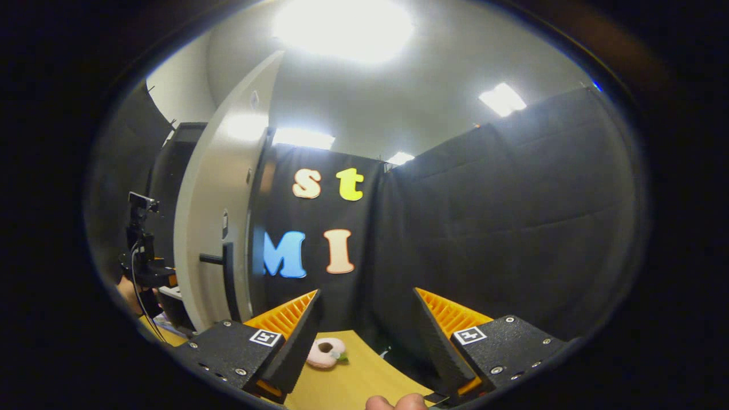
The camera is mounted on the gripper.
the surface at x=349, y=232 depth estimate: 1120 millimetres
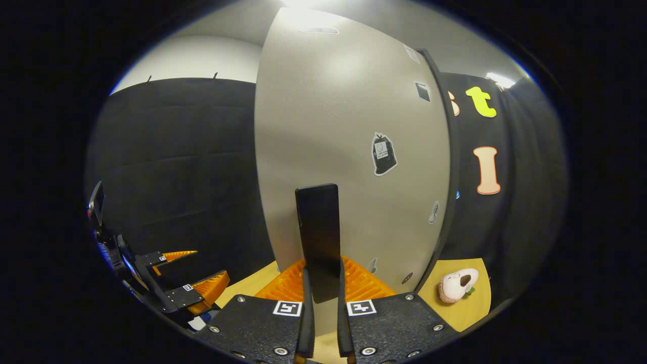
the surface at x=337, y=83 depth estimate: 123 millimetres
